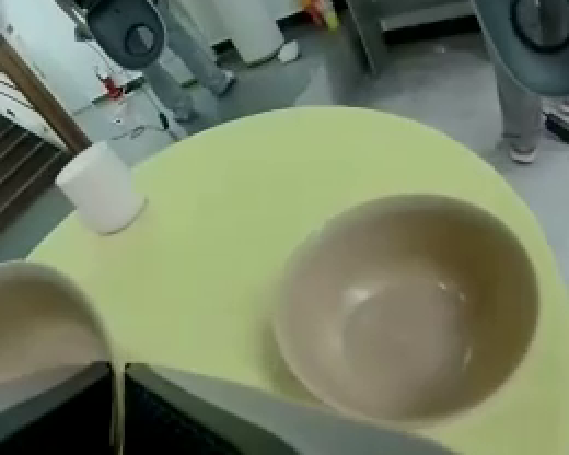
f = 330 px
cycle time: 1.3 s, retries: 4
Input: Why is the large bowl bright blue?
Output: It isn't blue; it's beige.
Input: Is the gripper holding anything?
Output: No, it doesn't appear to be holding anything.
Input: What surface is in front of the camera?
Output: A rounded yellow-green tabletop
Input: In this photo, does the spot at <270, 97> lie less than 100 inches from the point the shot was taken from? Return a boolean.
Output: true
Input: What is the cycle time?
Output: The cycle time is 1.3 s.
Input: Which is the far one, the spot at <259, 191> or the spot at <395, 307>?
Output: It's the spot at <259, 191>.
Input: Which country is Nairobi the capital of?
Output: Kenya
Input: Please tell me the depth of the spot at <145, 287> as seen from the camera.
Output: Close to 11.2 inches.
Input: checking depth order, the small white cup near <99, 187> or the spot at <401, 318> nearer the camera?
Output: The spot at <401, 318>, I think.
